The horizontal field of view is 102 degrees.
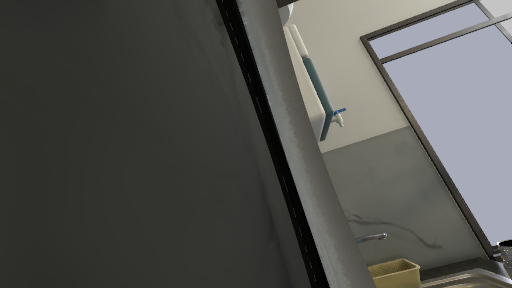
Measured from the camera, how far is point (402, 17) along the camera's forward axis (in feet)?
4.04

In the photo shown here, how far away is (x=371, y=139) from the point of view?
3.498ft

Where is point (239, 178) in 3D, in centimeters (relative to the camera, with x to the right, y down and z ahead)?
(-5.3, 11.1, 66.4)

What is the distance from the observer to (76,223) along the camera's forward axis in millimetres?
153

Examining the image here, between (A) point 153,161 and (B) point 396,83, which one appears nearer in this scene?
(A) point 153,161

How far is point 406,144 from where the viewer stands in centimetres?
102.5

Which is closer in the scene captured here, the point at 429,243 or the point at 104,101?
the point at 104,101

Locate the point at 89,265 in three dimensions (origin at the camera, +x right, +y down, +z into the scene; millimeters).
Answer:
(-122, 89, 152)

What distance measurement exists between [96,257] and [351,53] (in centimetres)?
142.5

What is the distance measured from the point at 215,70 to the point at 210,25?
1.481 ft

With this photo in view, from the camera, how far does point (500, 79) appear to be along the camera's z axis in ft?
3.37

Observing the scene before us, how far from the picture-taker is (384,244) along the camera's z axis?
92.6 centimetres

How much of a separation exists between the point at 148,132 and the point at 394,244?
109.4cm

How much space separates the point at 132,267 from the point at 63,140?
0.12 metres

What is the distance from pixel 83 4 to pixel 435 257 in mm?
1313

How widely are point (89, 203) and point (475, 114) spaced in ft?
4.84

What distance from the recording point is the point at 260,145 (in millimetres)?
1189

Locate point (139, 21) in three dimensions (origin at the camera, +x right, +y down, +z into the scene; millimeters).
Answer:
(-197, -208, 351)

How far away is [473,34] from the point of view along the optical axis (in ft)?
3.67

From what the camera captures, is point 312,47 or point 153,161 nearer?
point 153,161

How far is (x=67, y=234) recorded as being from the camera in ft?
0.47

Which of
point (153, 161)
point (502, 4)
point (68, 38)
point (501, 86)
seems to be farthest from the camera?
point (502, 4)

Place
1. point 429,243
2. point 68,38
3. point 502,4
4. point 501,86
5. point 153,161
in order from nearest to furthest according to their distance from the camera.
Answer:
1. point 68,38
2. point 153,161
3. point 429,243
4. point 501,86
5. point 502,4
